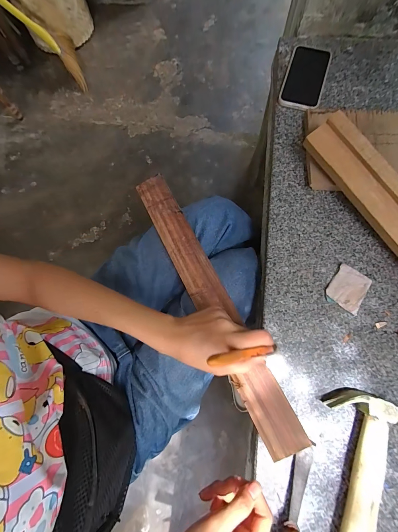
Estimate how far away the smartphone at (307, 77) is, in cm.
50.0
